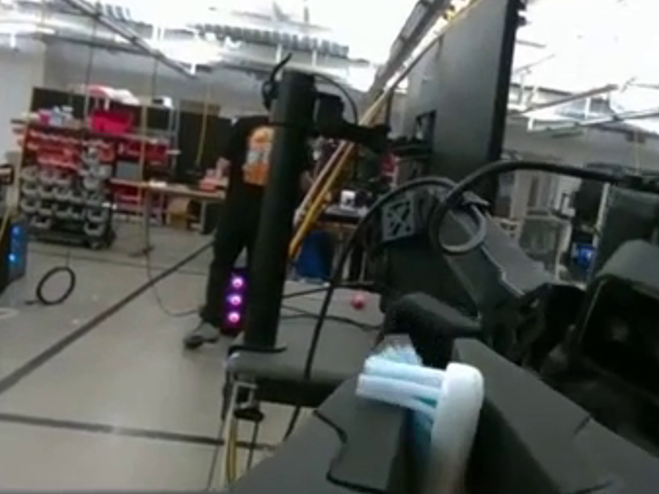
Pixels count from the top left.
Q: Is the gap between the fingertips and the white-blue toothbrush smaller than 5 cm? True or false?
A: true
